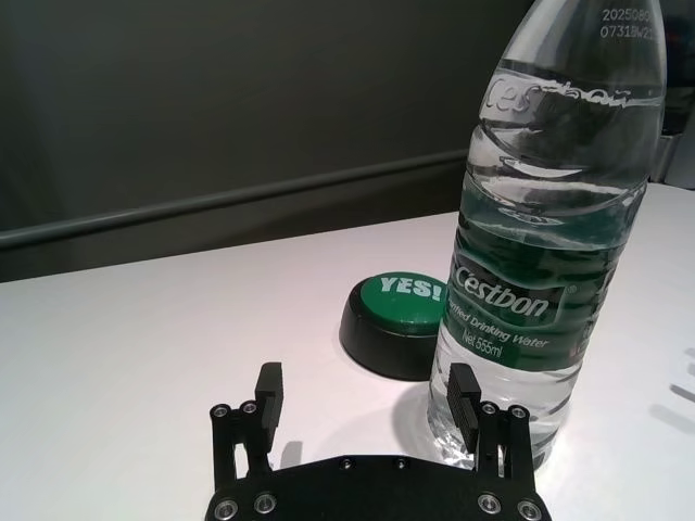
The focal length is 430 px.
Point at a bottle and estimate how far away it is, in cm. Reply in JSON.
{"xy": [543, 216], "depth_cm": 13.7}
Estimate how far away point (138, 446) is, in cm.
20.6
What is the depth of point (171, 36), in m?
0.515
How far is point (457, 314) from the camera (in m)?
0.174
